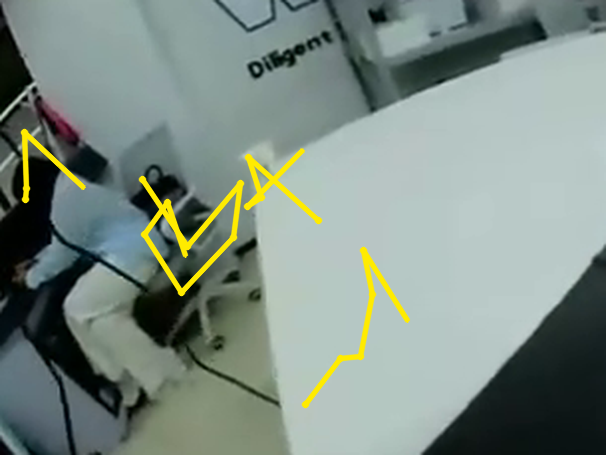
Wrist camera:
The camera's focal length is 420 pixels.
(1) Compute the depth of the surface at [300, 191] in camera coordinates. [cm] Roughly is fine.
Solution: About 75 cm.
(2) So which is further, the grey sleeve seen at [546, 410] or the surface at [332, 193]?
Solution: The surface at [332, 193].
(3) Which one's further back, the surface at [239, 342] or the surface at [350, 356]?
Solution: The surface at [239, 342].
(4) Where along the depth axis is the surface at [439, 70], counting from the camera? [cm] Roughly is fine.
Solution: About 243 cm.
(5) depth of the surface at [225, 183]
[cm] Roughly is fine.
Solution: About 250 cm.
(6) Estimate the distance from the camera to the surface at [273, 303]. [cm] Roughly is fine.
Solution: About 50 cm.
